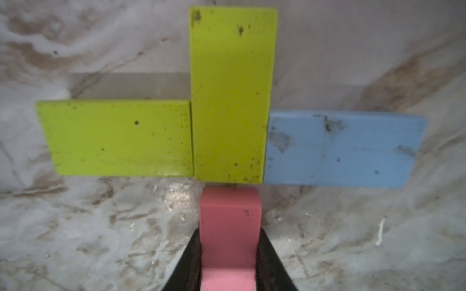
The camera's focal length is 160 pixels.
how long is the side lime green brick @ (118, 138)
Measure in inches. Round it.
Answer:
2 inches
What's the light blue brick @ (342, 148)'s width? Measure in inches. Round it.
Answer:
1 inch
What depth would a depth sensor at the camera report for the held pink brick @ (229, 222)? Measure in inches. Round it.
Answer:
3 inches
Does a 0.6 inches opening suffice to grasp the side lime green brick @ (118, 138) across its width? Return a boolean.
Answer:
false
